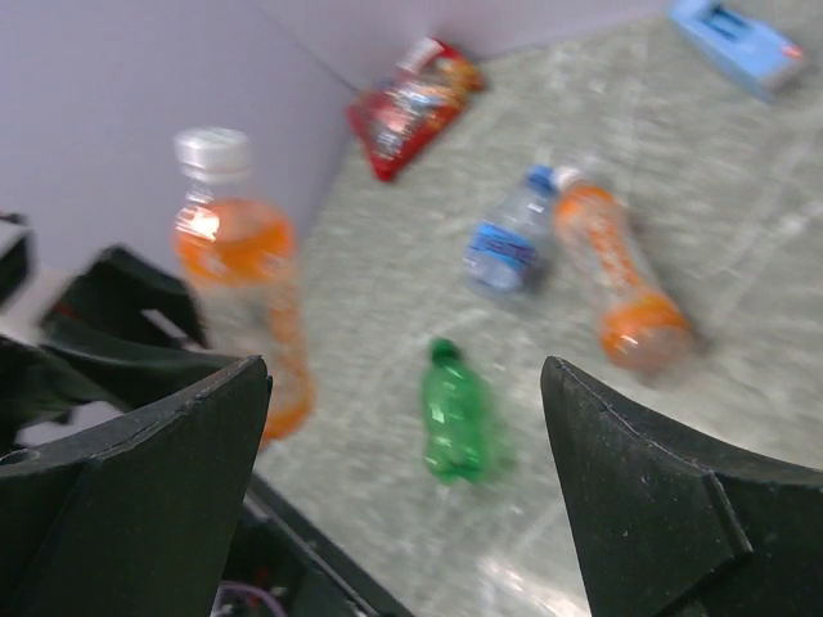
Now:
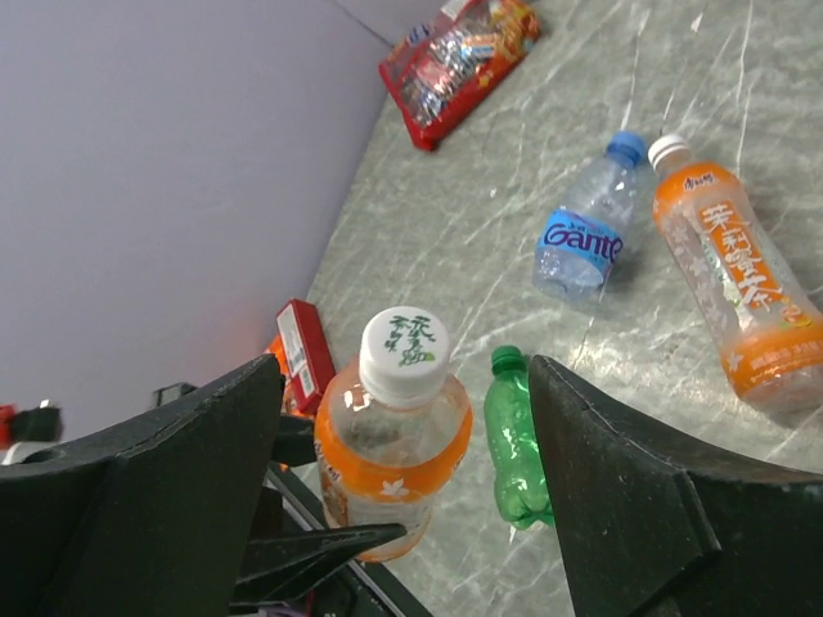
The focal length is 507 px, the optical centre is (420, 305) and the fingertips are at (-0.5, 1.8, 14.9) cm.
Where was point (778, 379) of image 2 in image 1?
[636, 345]
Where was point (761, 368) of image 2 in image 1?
[623, 336]
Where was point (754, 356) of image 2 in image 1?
[618, 327]
